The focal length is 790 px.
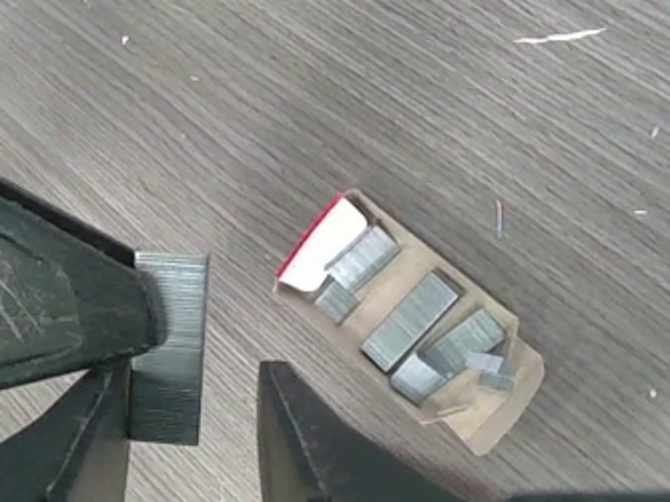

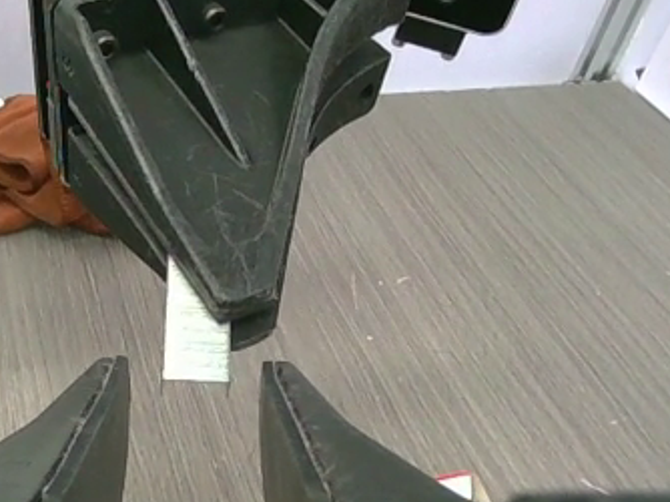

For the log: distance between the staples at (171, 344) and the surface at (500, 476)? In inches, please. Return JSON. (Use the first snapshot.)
{"answer_in": 6.2}

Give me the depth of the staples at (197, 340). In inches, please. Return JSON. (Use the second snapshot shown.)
{"answer_in": 5.9}

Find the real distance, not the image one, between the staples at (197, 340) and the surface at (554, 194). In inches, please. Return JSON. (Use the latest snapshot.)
{"answer_in": 23.0}

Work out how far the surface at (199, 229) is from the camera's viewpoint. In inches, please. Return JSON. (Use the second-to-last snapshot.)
{"answer_in": 11.5}

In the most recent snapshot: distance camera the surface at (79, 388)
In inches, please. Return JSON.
{"answer_in": 4.7}

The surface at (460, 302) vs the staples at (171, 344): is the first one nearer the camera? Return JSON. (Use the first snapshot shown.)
{"answer": false}

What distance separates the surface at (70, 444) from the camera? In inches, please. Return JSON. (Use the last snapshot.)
{"answer_in": 3.7}

